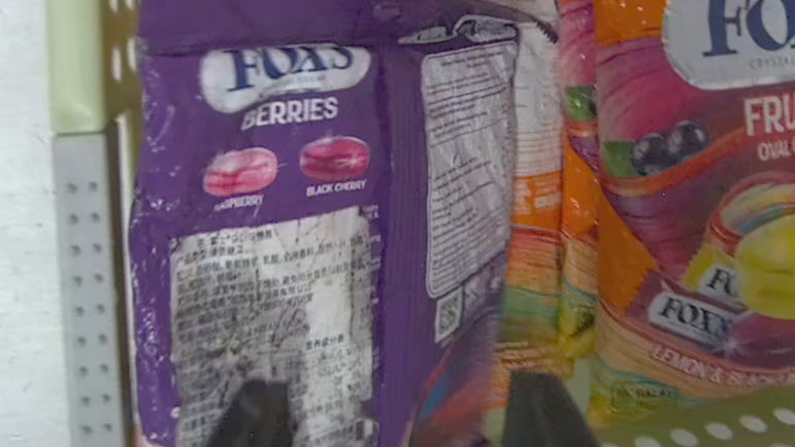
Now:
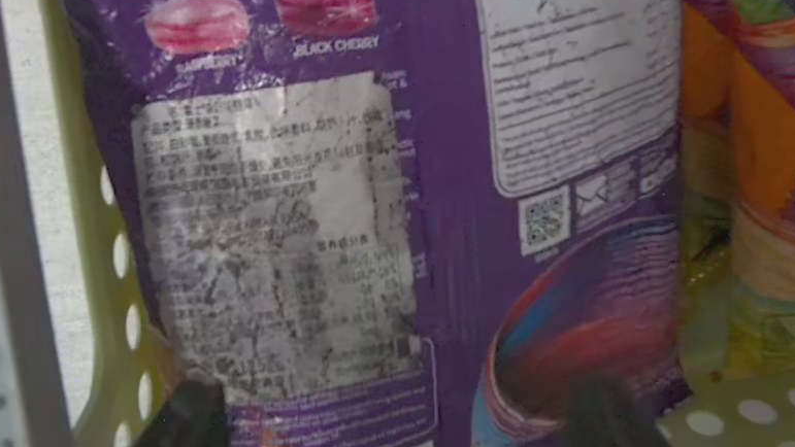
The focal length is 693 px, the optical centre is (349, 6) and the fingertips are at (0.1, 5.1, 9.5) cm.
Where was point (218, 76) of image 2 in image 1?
[244, 212]
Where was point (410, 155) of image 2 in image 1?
[377, 269]
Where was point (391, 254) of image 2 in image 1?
[358, 350]
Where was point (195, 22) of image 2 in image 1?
[238, 170]
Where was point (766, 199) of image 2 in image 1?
[617, 300]
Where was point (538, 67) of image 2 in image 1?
[454, 200]
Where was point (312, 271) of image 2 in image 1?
[300, 367]
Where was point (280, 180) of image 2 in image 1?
[287, 294]
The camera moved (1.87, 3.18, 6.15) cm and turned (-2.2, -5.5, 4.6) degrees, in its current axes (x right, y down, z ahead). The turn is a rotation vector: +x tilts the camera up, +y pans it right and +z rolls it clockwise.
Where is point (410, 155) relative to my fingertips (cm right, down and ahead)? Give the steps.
Match in image 1: (377, 269)
Lens distortion: small, but non-square pixels can throw off triangulation
Depth by eye ≈ 13.5 cm
Right of the camera ≈ 1.2 cm
Down from the camera ≈ 2.7 cm
From the fingertips = (right, down, depth) - fingertips = (1.2, 2.7, 13.5) - (0.1, 5.1, 9.5) = (1.1, -2.4, 4.0) cm
Is that point where the fingertips would close? no
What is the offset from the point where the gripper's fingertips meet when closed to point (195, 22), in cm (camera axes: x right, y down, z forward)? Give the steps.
Match in image 1: (238, 170)
Lens distortion: small, but non-square pixels can throw off triangulation
Depth by eye ≈ 12.2 cm
Right of the camera = (x - centre x) · depth / focal length = (195 - 349) · 12.2 / 693 = -2.7 cm
Down from the camera = (y - centre y) · depth / focal length = (22 - 6) · 12.2 / 693 = 0.3 cm
From the fingertips = (right, down, depth) - fingertips = (-2.7, 0.3, 12.2) - (0.1, 5.1, 9.5) = (-2.8, -4.8, 2.7) cm
Is that point where the fingertips would close? no
